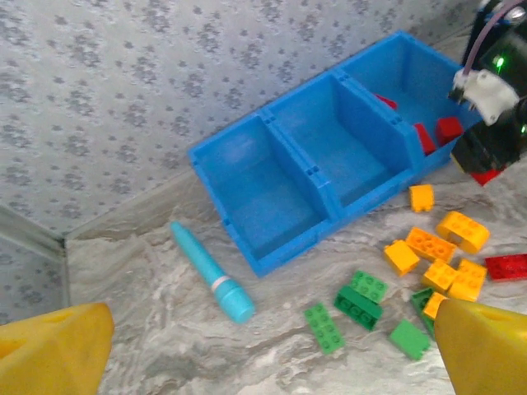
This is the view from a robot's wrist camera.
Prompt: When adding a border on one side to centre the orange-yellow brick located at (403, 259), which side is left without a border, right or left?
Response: left

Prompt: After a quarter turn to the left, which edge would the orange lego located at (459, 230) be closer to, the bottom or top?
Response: top

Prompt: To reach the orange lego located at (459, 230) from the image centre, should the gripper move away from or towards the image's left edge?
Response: away from

